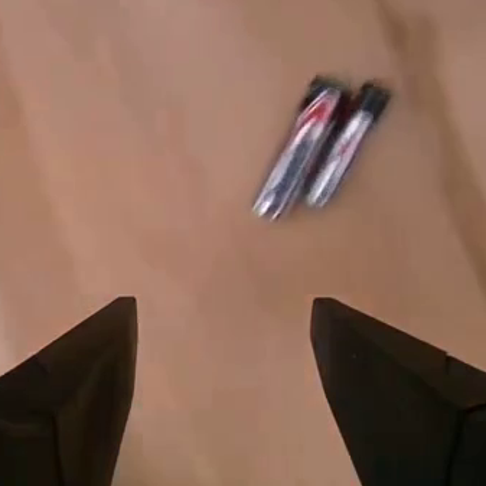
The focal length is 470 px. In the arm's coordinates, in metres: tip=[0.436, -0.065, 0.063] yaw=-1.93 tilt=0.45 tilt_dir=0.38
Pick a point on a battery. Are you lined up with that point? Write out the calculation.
Battery: at (328, 95)
Spot straight below the gripper: (275, 284)
Offset right in the picture ≈ 0.018 m
Offset up in the picture ≈ 0.066 m
Picture right, in the arm's axes = (cos(yaw), sin(yaw)) = (cos(-1.93), sin(-1.93)) = (-0.352, -0.936)
Picture up, in the arm's axes = (-sin(yaw), cos(yaw)) = (0.936, -0.352)
Move = offset right · picture right + offset up · picture up = 0.018 · (-0.352, -0.936) + 0.066 · (0.936, -0.352) = (0.055, -0.040) m
New position = tip + move = (0.436, -0.065) + (0.055, -0.040) = (0.491, -0.105) m
Distance to move = √(0.055² + (-0.040)²) = 0.068 m
Lined up (within 0.02 m)? 0.068 ≥ 0.02, so no
